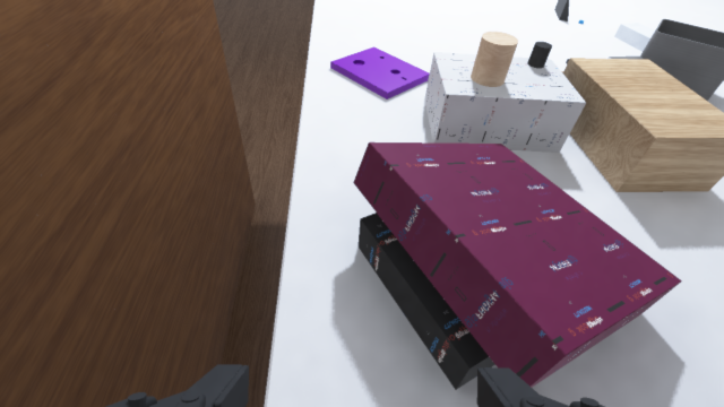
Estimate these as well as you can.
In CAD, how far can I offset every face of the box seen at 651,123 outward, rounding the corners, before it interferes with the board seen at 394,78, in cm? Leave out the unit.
16.2
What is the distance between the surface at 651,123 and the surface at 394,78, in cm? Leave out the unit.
29.4
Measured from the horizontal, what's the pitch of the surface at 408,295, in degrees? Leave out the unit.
89
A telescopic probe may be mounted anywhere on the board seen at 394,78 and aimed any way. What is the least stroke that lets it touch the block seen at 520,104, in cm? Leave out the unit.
3.0
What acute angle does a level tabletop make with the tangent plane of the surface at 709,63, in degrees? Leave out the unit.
90
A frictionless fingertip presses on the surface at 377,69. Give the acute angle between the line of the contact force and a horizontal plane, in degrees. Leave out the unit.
90
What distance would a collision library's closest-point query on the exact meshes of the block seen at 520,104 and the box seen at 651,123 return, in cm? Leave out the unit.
2.1
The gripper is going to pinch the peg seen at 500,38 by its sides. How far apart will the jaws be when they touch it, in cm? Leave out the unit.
3.6
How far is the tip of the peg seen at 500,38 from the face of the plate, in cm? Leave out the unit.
4.4
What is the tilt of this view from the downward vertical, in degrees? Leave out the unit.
45
